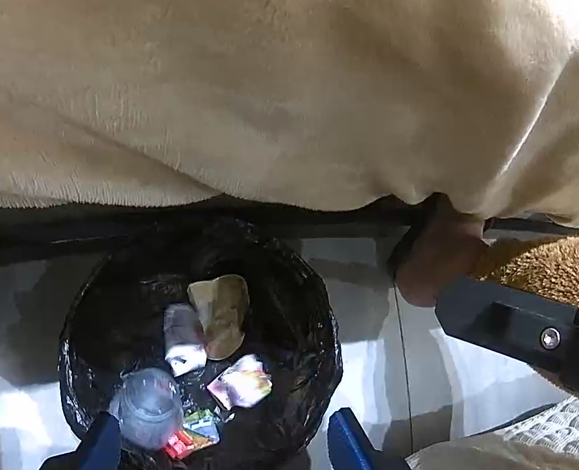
farther from camera: the spot at x=213, y=188 or the black-lined bin near x=306, y=302?
the black-lined bin near x=306, y=302

Find the distance between the spot at x=101, y=385 and the camera.
326 mm

Which is the closer of the two, the spot at x=433, y=461 or the spot at x=246, y=171?
the spot at x=246, y=171

How far is the black-lined bin near x=306, y=302 to the spot at x=246, y=171?
238 mm

what is the distance from camera to the spot at x=140, y=446 minus the distance to the spot at x=55, y=161
208 mm

How far away from the viewer does the spot at x=20, y=12 sit?
65 mm

I need the actual distance from the spot at x=101, y=385 to the spot at x=55, y=161, not the on-screen one.
281 mm

